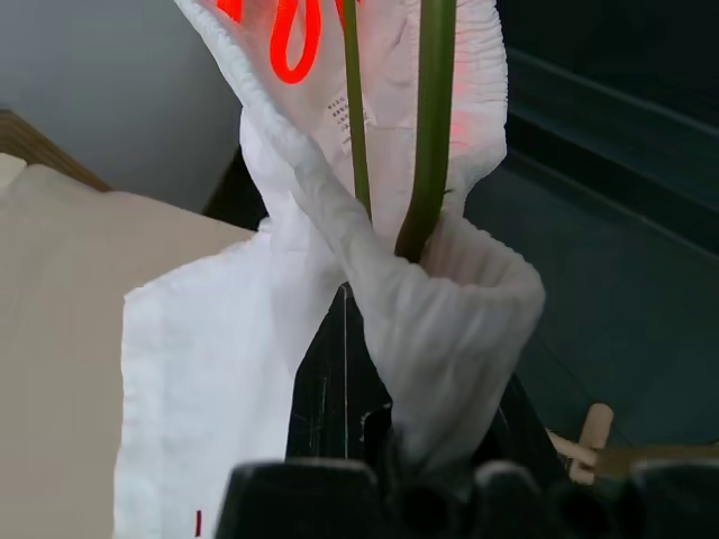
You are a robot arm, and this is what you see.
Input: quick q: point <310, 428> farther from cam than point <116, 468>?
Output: No.
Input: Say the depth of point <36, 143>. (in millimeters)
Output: About 510mm.
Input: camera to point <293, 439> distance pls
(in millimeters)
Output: About 63mm.
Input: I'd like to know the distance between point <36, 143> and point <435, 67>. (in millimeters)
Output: About 597mm.
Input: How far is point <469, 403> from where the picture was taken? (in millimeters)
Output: About 68mm.
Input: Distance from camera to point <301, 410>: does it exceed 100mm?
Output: No.
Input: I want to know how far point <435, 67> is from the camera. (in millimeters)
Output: About 63mm.
